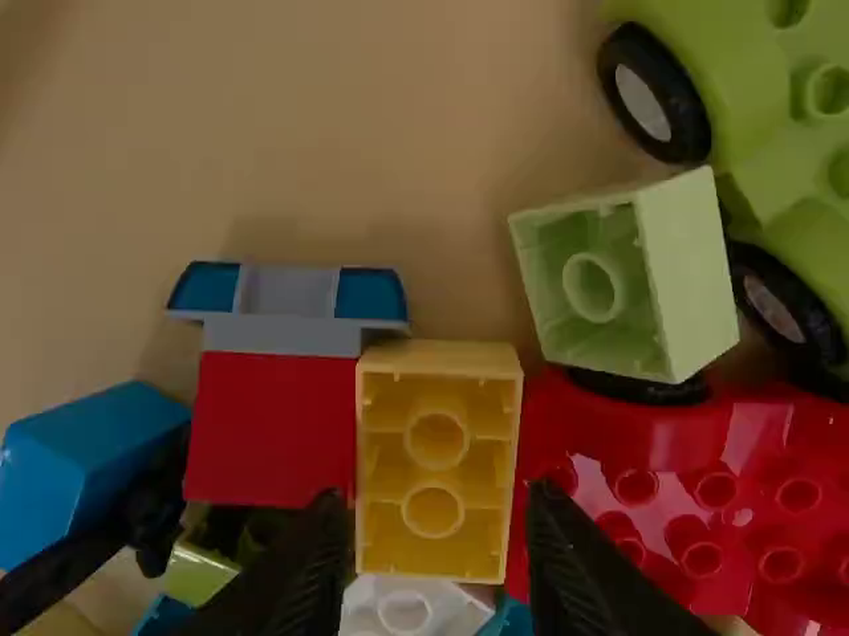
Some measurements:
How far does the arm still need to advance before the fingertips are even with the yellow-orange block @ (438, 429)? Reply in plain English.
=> The forward distance from the fingertips along the gripper's axis to the yellow-orange block @ (438, 429) is 1.3 centimetres.
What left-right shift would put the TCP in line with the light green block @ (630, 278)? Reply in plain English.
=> To be in line with the light green block @ (630, 278), the fingertips should slide 3.2 centimetres right.
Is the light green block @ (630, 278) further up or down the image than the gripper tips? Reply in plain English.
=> In the image, the light green block @ (630, 278) appears further up.
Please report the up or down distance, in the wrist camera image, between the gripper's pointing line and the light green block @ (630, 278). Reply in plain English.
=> In the gripper frame, the vertical correction needed to align with the light green block @ (630, 278) is 4.1 centimetres up.
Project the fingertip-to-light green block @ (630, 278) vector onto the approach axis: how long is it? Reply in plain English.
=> Looking down the gripper's axis, the fingertips are behind the light green block @ (630, 278) by 1.1 centimetres.
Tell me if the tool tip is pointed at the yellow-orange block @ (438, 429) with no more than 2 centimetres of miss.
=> yes
